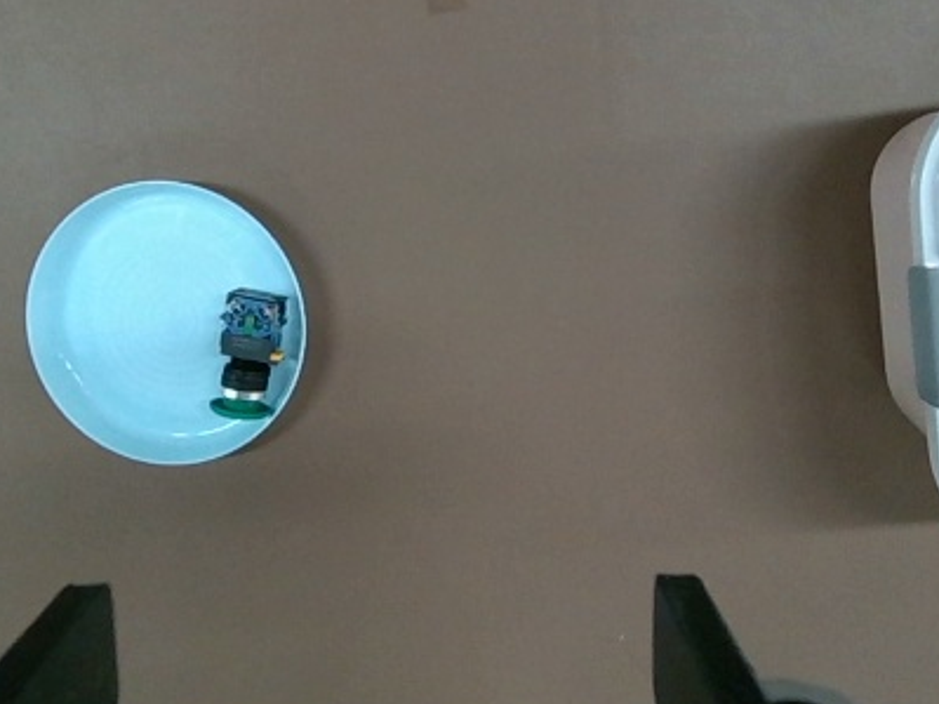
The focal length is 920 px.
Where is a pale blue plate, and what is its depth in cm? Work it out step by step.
Location: (135, 276)
Opposite edges: (165, 182), (165, 462)
Apparent span = 462 - 182 = 280 px
Actual span ≈ 18.1 cm
Distance from the camera = focal length · actual span / apparent span = 920 · 18.1 / 280 = 59.5 cm
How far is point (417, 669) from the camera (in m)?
0.608
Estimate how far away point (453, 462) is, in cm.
59.1
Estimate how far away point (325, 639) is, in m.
0.612
